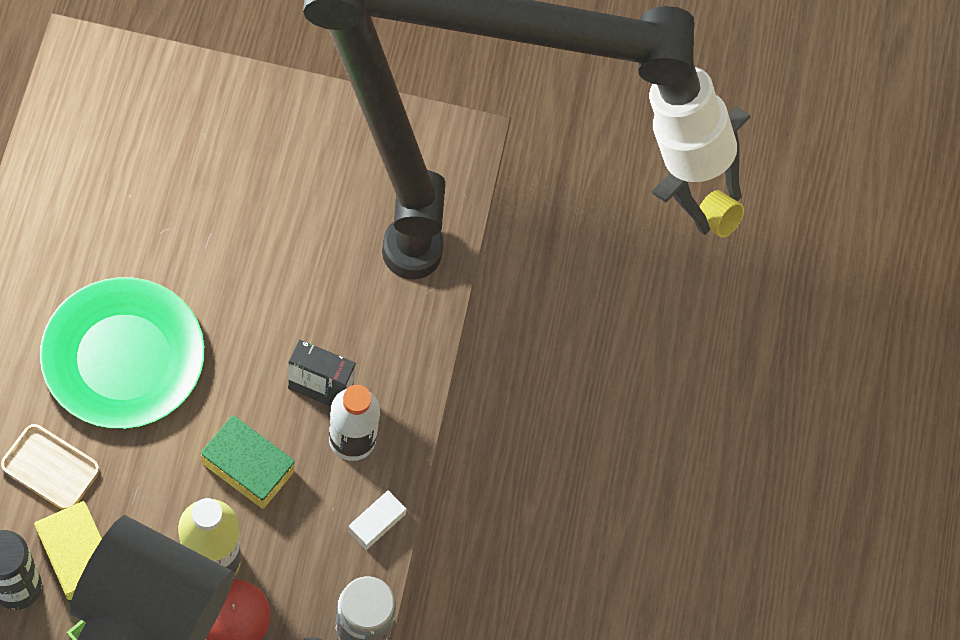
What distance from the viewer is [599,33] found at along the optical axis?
6.216 feet

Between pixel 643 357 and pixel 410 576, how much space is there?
0.523 meters

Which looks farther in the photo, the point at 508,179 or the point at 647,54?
the point at 508,179

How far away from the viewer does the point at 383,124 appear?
2.002 metres

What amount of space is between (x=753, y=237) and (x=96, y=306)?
53.06 inches

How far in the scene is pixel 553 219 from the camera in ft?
10.636

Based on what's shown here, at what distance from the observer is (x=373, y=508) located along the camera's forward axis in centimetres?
219.1

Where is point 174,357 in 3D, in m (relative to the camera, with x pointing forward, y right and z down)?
(2.254, -0.350, 0.043)

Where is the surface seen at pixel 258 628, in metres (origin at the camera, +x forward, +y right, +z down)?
(2.095, -0.236, 0.328)

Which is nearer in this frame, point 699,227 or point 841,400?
point 699,227

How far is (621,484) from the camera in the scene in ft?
10.102

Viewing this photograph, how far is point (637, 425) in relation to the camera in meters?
3.119

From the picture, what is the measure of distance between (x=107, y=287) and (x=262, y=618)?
1.443 feet

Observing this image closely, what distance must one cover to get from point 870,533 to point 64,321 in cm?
141.3

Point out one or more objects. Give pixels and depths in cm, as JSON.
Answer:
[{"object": "sponge", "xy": [69, 543], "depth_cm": 213.7}, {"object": "tray", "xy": [50, 467], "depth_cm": 219.4}]

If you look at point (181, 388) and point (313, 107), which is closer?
point (181, 388)

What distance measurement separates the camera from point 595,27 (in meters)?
1.893

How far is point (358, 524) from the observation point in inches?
85.93
